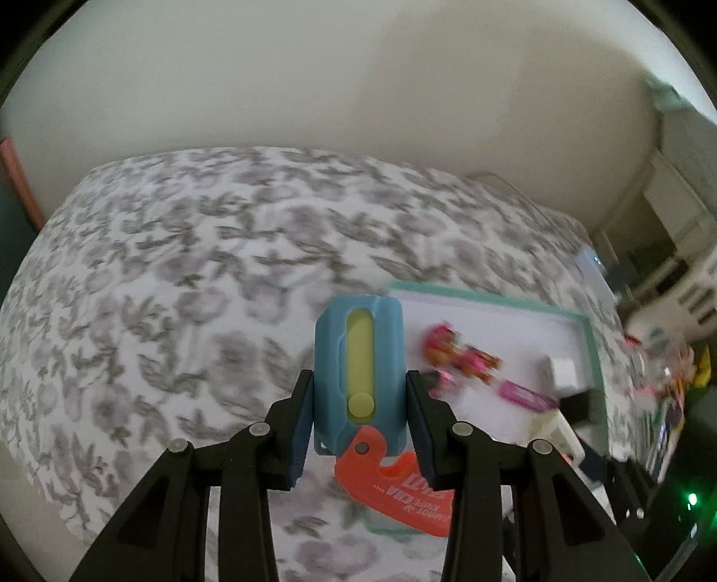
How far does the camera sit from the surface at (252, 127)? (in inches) I'd estimate 16.3 inches.
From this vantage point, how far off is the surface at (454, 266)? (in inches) I'd estimate 12.7 inches.
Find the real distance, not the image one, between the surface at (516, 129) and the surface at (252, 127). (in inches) I get 19.3 inches.
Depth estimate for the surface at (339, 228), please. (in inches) 13.2 inches, roughly.
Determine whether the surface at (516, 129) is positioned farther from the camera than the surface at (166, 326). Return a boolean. true
